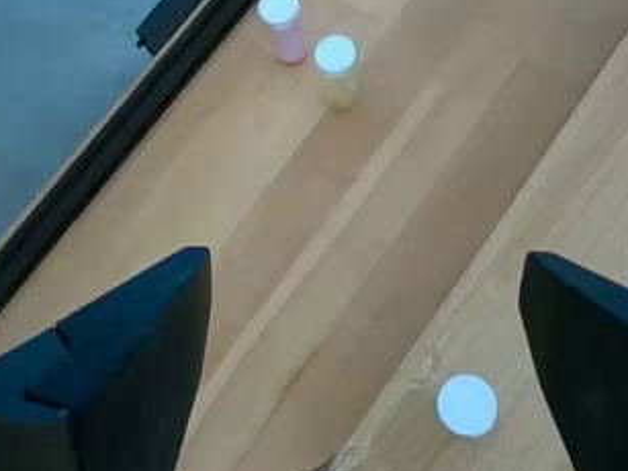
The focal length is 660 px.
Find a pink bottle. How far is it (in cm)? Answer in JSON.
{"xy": [285, 23], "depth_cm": 43.8}
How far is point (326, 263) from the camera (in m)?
0.437
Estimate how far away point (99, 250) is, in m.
0.459
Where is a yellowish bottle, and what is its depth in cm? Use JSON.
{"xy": [336, 70], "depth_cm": 41.8}
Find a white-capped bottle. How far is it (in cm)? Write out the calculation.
Location: (469, 406)
Endpoints: (436, 406), (498, 406)
Apparent size = 498 - 436 = 62 px
Physical size ≈ 2.8 cm
Depth = focal length × physical size / apparent size = 660 × 2.8 / 62 = 29.8 cm
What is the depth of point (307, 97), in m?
0.481
